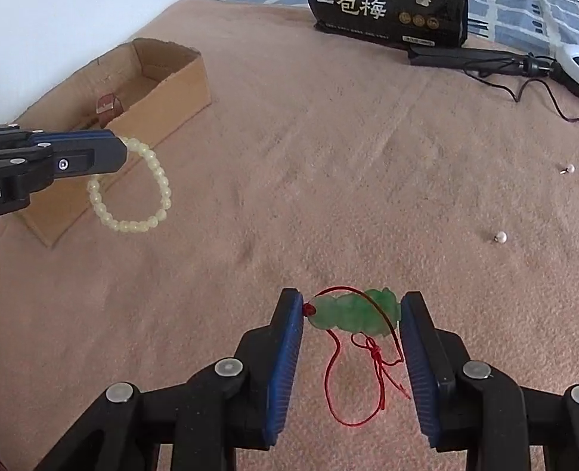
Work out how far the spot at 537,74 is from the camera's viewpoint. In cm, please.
38.9 cm
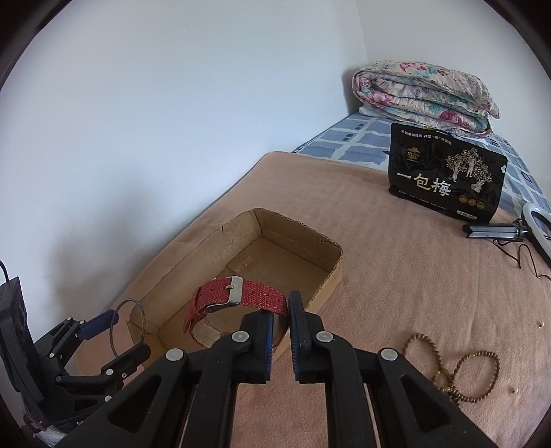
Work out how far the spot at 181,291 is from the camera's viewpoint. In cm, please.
28.2 cm
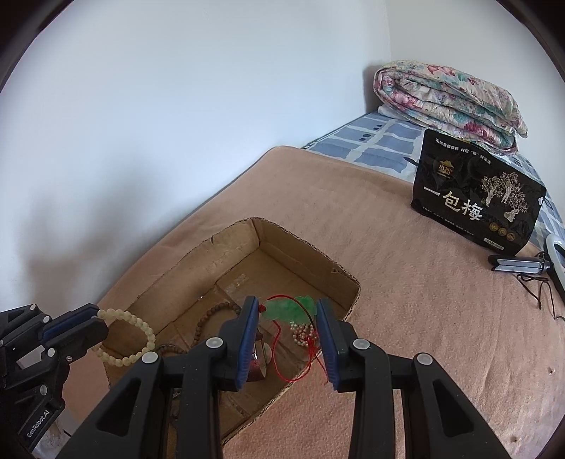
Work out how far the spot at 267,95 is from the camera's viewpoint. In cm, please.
42.1 cm
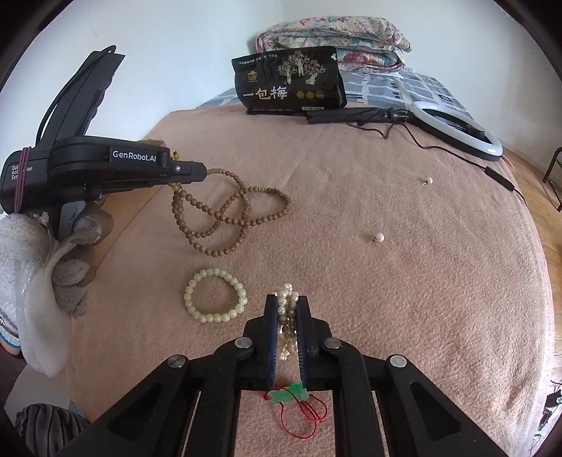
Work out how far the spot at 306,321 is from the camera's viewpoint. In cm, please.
9.6 cm
